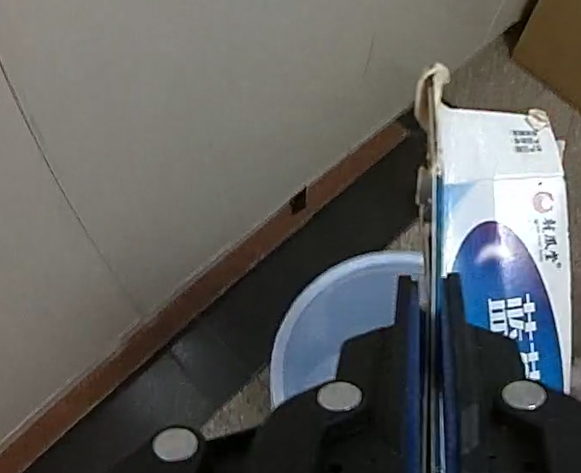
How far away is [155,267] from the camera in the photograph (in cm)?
58.8

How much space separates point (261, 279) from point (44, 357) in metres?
0.347

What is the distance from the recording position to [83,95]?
32.8 centimetres

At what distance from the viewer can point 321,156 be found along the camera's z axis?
0.717m

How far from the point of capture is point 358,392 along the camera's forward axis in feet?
0.268

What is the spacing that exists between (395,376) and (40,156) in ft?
1.066

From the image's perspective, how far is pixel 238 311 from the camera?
751mm

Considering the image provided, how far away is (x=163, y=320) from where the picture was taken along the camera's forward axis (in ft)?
2.327

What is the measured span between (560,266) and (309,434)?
108 mm

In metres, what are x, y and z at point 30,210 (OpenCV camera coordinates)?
(-0.200, -0.012, 0.366)

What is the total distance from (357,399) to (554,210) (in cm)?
10.2

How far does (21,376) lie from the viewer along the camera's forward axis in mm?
516

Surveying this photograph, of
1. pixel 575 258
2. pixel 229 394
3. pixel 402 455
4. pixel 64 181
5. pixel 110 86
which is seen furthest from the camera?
pixel 575 258

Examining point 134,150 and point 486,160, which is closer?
point 486,160

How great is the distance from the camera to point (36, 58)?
0.276 meters

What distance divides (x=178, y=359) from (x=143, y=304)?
0.122m

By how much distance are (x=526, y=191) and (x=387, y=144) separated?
2.453 feet

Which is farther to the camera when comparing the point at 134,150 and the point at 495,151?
the point at 134,150

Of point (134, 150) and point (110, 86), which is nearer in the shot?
point (110, 86)

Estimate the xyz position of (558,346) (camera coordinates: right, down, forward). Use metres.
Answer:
(0.078, 0.036, 0.141)

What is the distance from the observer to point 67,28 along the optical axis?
277mm

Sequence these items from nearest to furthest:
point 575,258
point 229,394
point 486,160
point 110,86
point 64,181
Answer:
point 486,160 < point 110,86 < point 64,181 < point 229,394 < point 575,258

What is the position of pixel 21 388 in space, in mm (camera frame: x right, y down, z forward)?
(-316, 179, 532)
